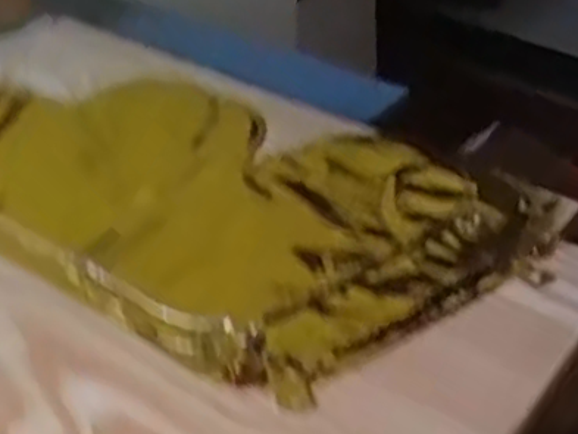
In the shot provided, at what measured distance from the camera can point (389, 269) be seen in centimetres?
48.1

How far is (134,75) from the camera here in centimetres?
65.5

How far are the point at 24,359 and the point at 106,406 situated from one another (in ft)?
0.170

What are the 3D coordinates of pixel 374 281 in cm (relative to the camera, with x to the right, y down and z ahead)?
(4.4, 3.3, 47.2)

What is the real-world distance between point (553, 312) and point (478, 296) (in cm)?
3.7

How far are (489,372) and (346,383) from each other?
71mm

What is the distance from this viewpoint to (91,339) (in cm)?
43.5

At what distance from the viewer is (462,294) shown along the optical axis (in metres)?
0.473

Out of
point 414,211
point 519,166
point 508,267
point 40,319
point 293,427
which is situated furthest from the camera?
point 519,166

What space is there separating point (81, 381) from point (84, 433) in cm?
3.3

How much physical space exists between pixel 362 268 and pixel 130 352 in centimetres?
12.9

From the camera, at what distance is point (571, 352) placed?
0.445 meters

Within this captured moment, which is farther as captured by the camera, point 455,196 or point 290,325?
point 455,196

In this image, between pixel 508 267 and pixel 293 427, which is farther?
pixel 508 267

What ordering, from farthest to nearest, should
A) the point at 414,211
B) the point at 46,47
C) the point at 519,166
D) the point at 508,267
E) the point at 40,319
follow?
1. the point at 519,166
2. the point at 46,47
3. the point at 414,211
4. the point at 508,267
5. the point at 40,319

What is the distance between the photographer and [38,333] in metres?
0.437

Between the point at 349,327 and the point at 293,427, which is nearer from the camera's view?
the point at 293,427

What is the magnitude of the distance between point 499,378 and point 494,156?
2.478 feet

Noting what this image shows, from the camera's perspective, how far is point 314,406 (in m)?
0.403

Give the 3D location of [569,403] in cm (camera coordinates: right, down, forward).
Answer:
(23.1, 15.4, 76.7)

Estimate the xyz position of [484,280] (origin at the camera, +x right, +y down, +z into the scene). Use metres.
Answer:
(0.102, 0.033, 0.483)

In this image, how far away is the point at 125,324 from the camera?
0.442m

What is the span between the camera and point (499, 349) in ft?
1.455
